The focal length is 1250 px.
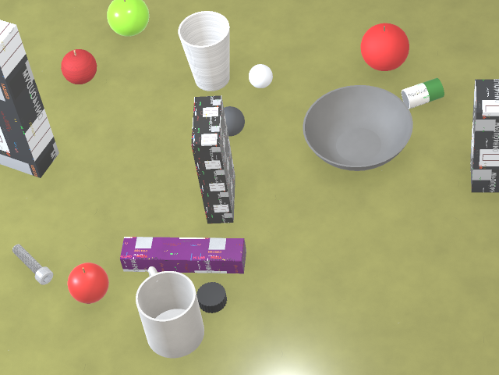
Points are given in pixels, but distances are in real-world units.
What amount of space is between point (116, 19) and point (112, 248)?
1.487 ft

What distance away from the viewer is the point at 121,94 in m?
2.10

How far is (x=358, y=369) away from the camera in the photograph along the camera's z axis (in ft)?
5.67

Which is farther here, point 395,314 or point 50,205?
point 50,205

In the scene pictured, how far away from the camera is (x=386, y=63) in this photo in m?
2.04

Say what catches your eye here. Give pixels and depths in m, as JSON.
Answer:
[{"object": "cup", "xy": [207, 48], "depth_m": 1.997}, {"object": "cap", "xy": [211, 297], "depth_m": 1.806}]

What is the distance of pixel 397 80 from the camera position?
6.766 feet

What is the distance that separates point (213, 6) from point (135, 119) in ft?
0.94

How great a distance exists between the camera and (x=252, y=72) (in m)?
2.06

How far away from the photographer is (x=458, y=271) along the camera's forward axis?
181.3cm

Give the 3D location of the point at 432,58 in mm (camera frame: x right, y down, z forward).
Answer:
(305, -214, 2086)

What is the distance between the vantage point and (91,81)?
2.13 metres

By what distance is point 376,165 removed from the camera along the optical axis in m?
1.89

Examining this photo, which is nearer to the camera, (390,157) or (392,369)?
(392,369)

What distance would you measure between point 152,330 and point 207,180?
24.4 cm

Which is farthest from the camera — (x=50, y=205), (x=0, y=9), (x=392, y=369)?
(x=0, y=9)

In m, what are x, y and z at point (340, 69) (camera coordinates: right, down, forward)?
(0.152, -0.196, 2.091)

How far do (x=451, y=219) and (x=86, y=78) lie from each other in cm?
66.1
